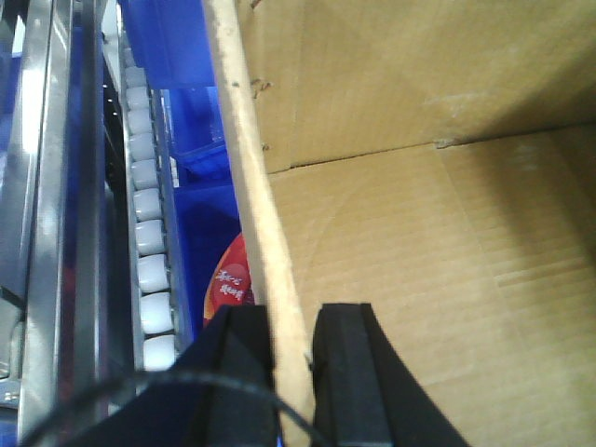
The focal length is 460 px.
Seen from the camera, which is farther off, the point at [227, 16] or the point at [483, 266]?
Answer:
the point at [483, 266]
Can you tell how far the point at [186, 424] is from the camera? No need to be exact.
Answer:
67 millimetres
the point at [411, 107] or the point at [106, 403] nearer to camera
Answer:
the point at [411, 107]
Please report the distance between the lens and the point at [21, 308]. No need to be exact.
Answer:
366 millimetres
